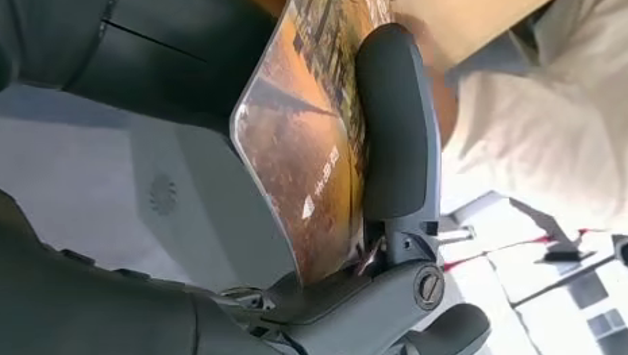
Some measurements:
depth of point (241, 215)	1.24 m.
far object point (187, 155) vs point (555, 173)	Point (187, 155).
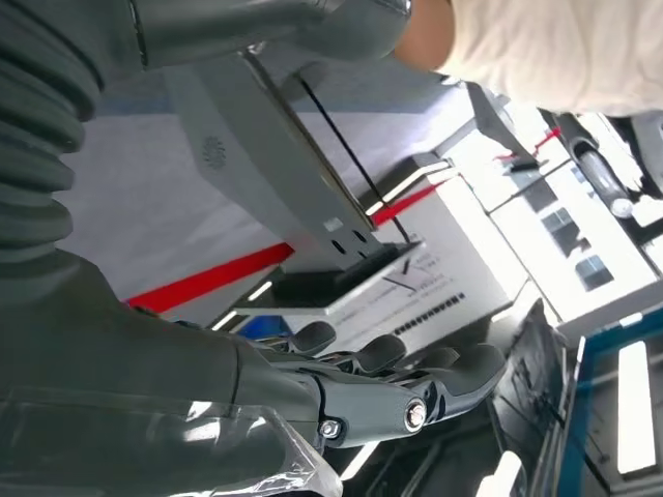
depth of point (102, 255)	2.62 m.
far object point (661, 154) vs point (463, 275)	Point (463, 275).
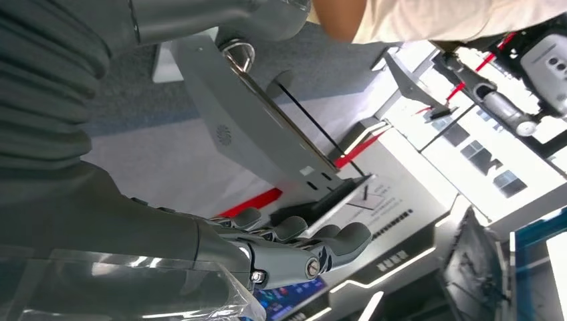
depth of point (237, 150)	1.17 m.
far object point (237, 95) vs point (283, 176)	Point (237, 95).
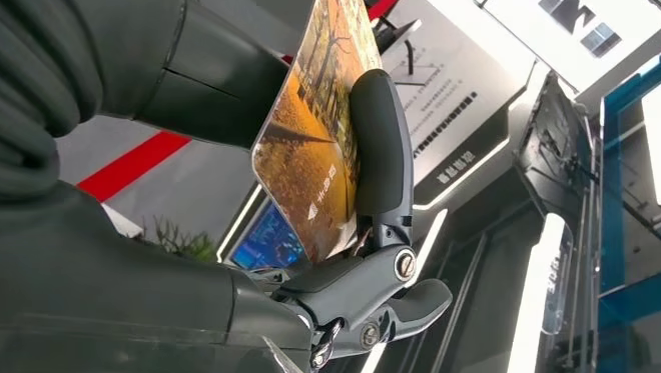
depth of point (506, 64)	5.29 m.
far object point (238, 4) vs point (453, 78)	Point (453, 78).
